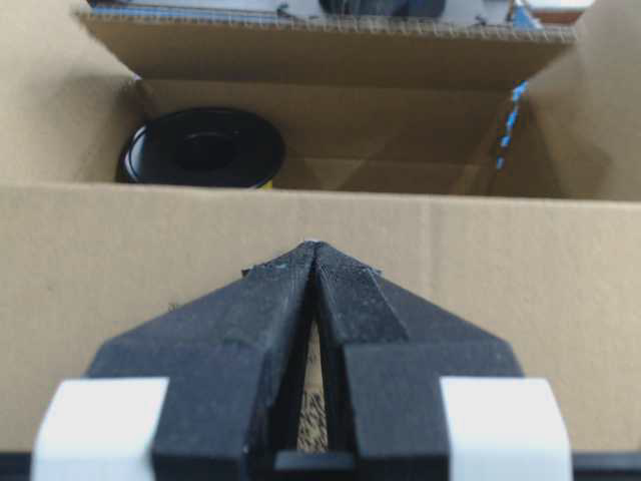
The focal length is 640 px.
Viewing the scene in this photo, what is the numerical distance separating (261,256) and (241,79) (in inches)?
7.88

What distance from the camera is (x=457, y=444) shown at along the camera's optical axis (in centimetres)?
6.3

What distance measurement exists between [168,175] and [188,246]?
158 mm

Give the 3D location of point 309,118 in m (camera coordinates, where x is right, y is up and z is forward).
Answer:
(0.000, 0.066, 0.356)

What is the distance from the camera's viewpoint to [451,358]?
0.243 ft

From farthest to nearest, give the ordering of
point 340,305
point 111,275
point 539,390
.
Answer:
point 111,275 → point 340,305 → point 539,390

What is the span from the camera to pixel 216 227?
0.475 feet

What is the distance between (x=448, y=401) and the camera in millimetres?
68

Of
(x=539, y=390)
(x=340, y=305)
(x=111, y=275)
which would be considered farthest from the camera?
(x=111, y=275)

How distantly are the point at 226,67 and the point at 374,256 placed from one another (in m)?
0.190

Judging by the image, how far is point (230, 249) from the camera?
0.144m

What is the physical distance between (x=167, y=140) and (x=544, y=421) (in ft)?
0.925

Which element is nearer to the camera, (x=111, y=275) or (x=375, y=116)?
(x=111, y=275)

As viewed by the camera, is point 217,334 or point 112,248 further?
point 112,248

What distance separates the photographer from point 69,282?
141 millimetres

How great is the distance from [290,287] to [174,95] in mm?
249

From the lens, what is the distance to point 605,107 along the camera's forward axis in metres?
0.273

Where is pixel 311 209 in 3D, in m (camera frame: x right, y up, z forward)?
(0.001, 0.006, 0.146)

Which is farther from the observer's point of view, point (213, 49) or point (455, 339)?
point (213, 49)

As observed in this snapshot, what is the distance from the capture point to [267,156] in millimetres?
306

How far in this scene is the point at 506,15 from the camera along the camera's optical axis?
673 millimetres

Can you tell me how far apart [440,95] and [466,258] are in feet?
0.700

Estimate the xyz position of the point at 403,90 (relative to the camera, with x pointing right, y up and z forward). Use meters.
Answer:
(0.049, 0.077, 0.335)
